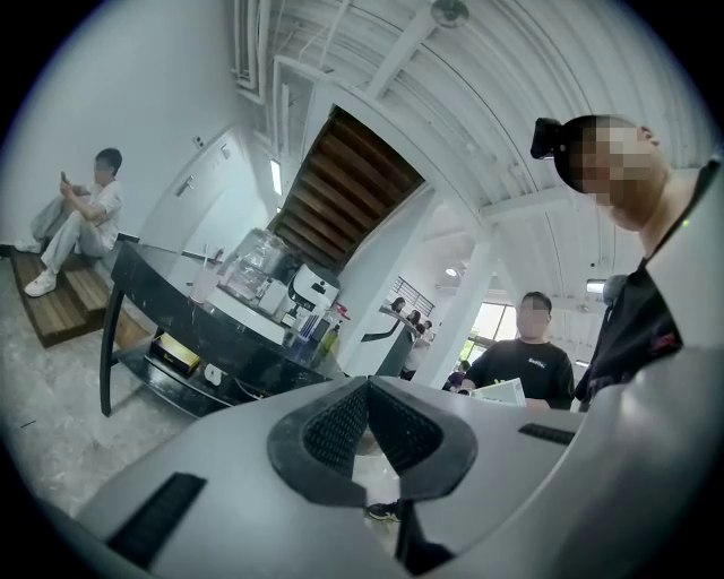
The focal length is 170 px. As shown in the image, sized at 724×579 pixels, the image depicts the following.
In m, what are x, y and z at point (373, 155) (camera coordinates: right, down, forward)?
(0.109, -1.487, 1.596)

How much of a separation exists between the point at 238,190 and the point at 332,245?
7.715 ft

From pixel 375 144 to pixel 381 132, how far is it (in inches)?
11.05

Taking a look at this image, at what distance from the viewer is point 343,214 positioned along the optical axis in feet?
7.558

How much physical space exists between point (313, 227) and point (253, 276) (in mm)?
1228

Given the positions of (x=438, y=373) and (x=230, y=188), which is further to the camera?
(x=230, y=188)

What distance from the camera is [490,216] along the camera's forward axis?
1466mm

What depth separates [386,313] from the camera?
5.493 ft

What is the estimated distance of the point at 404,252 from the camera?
4.809ft

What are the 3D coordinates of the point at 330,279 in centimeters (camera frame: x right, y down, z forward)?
(-38.7, -11.4, 196.4)

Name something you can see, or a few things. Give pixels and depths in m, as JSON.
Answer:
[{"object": "cup", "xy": [205, 284], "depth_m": 0.406}]

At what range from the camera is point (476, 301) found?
5.141 feet

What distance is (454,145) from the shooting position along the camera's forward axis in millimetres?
1210

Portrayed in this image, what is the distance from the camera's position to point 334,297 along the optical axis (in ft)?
6.564

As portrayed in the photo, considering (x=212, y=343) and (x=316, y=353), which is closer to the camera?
(x=212, y=343)

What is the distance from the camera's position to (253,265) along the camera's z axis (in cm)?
161.3

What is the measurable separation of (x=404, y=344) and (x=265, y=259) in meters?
1.768
